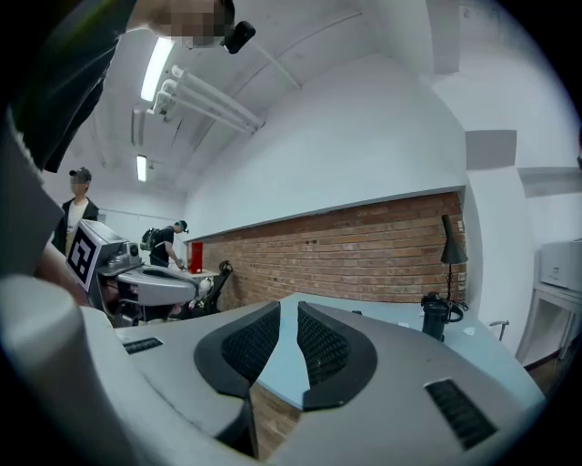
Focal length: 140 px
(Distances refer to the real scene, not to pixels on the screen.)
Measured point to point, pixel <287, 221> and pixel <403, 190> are 3.2 ft apart.
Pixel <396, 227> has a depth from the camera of 2.5 ft.
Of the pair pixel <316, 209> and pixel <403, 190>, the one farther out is pixel <316, 209>.
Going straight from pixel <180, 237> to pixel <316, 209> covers 15.2 ft.
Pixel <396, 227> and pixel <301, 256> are 2.6 ft apart.
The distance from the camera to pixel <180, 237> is 12.3 ft.
